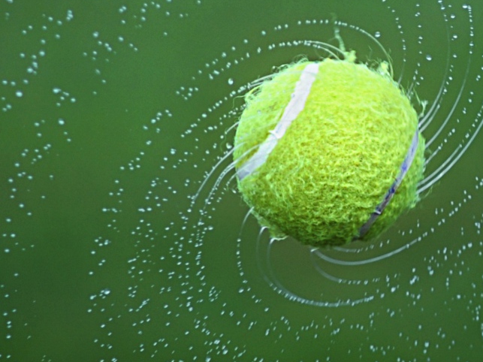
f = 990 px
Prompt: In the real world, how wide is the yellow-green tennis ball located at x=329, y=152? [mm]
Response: That'd be about 66 mm.

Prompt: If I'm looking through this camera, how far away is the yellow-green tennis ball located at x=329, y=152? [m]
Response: I'd estimate 0.344 m.

